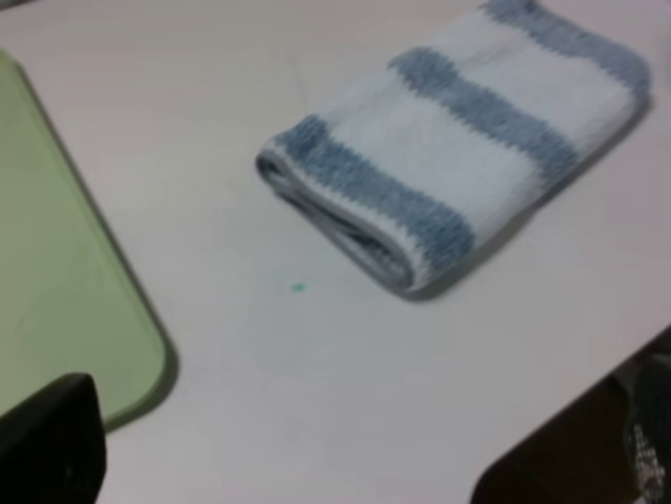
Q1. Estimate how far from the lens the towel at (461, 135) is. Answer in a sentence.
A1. In this image, the depth of the towel at (461, 135) is roughly 48.8 centimeters.

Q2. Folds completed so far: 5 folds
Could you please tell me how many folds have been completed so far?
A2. 5 folds

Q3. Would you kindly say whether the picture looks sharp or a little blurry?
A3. A little blurry

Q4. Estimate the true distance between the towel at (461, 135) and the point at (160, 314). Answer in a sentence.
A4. distance from the towel at (461, 135) to the point at (160, 314) is roughly 25.6 centimeters

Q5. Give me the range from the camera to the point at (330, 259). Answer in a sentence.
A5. As far as I can tell, the point at (330, 259) is 46.0 centimeters from the camera.

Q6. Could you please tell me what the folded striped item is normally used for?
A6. Drying or wiping things

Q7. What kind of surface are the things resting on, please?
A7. A plain, whitish tabletop

